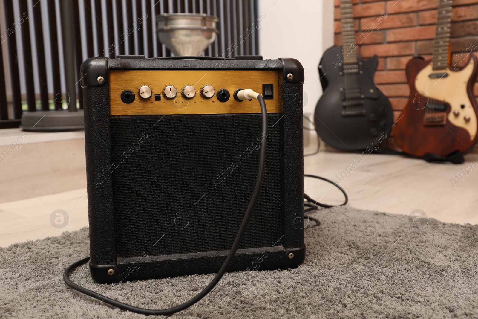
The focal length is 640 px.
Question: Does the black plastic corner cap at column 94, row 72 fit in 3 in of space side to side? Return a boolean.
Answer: true

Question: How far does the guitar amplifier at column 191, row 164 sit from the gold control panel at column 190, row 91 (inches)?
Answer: approximately 3.9 in

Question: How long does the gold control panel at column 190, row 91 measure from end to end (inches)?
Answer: approximately 8.9 in

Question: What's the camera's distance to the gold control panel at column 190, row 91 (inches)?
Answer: approximately 33.3 in

